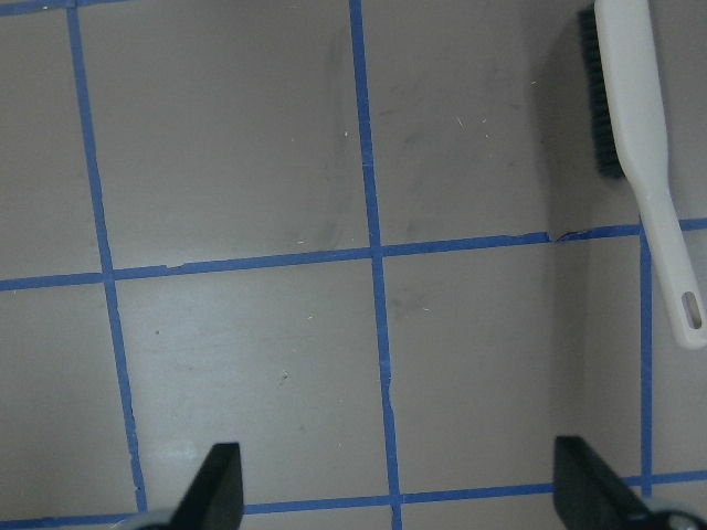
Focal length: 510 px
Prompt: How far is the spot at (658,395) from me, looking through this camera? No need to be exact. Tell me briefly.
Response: The depth of the spot at (658,395) is 19 in.

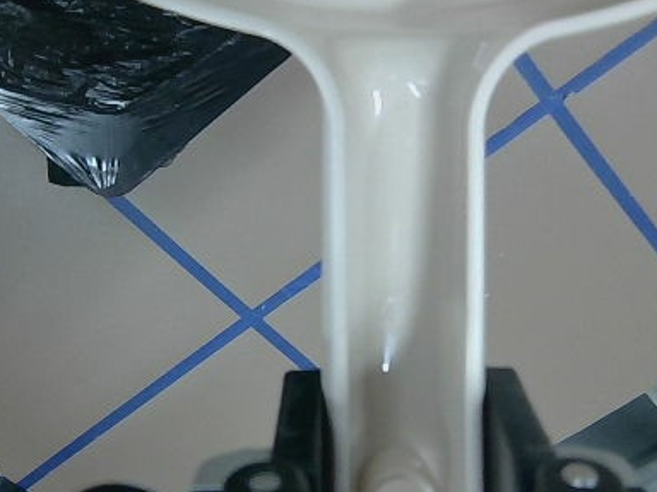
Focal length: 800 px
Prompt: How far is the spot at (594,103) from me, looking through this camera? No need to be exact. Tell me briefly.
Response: The depth of the spot at (594,103) is 18 in.

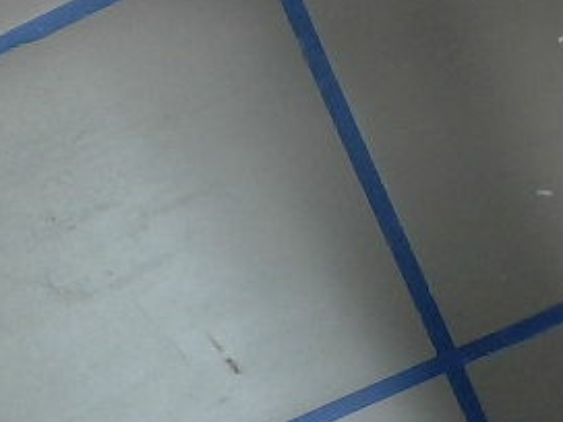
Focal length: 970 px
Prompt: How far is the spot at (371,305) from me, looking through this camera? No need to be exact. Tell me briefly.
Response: The depth of the spot at (371,305) is 19 in.

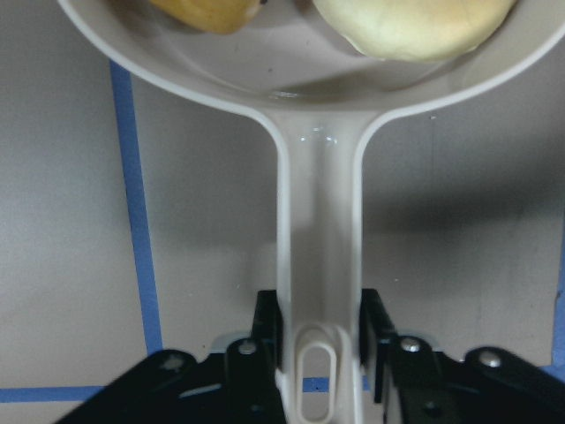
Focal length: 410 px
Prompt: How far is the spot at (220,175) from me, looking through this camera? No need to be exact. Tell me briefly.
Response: The depth of the spot at (220,175) is 9 in.

